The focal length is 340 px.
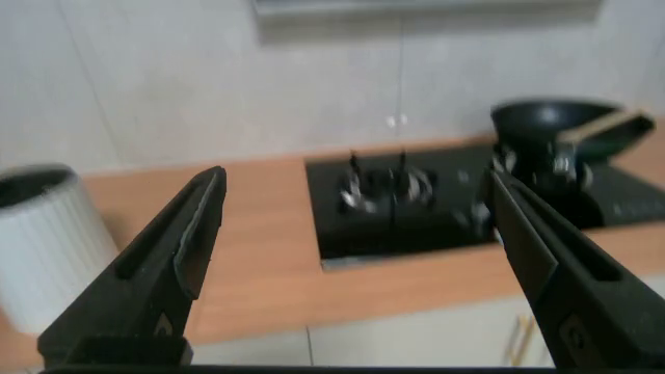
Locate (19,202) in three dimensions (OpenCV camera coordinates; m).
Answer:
(-0.419, 0.026, 0.456)

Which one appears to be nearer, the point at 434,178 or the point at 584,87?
the point at 434,178

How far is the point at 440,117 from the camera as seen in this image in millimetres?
1001

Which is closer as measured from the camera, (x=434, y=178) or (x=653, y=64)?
(x=434, y=178)

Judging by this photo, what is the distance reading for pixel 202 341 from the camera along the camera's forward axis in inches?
17.17

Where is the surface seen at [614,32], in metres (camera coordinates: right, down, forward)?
(0.784, -0.414, 0.930)

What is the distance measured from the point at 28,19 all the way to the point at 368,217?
0.846m

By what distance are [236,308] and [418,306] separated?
9.68 inches

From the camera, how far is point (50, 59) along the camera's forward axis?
0.785m

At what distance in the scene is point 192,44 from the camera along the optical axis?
2.637 ft

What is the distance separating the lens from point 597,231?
21.59 inches

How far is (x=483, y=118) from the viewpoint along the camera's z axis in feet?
3.340

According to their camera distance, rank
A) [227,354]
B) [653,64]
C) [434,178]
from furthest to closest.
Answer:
[653,64] → [434,178] → [227,354]

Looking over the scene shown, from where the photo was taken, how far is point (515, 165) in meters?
0.708

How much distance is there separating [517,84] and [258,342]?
3.176 feet

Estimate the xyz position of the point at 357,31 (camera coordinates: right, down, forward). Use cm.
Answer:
(6.9, -37.5, 84.1)

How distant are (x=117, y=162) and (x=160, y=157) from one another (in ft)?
0.379

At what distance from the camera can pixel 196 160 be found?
2.948 feet

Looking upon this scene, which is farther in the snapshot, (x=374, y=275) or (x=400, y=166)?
(x=400, y=166)

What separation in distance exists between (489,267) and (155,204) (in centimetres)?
63.6

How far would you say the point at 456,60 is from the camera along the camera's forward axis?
0.918 m

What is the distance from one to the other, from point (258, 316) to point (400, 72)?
0.720 meters

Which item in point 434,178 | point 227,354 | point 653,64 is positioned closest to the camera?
point 227,354
